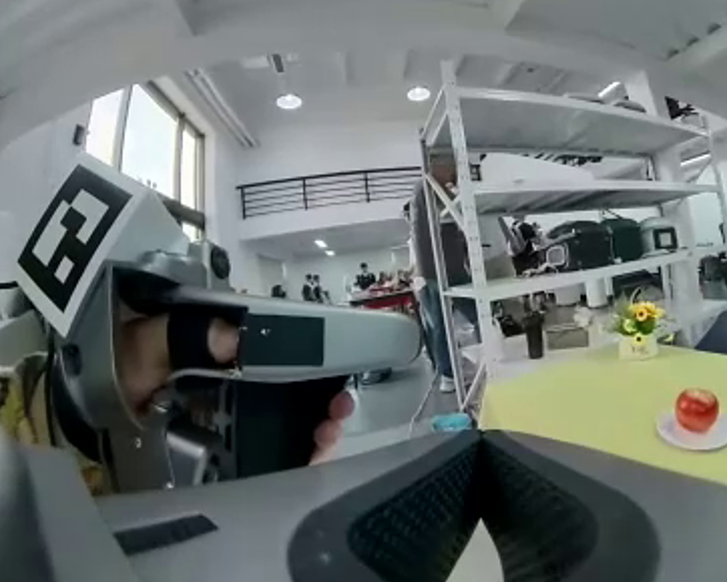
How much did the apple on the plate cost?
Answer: Can't tell from the photo
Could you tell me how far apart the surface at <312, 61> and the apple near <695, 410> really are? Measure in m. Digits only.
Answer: 6.55
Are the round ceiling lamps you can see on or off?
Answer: The round ceiling lamps are on.
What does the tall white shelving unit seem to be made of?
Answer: Painted metal
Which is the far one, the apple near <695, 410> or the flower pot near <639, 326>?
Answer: flower pot
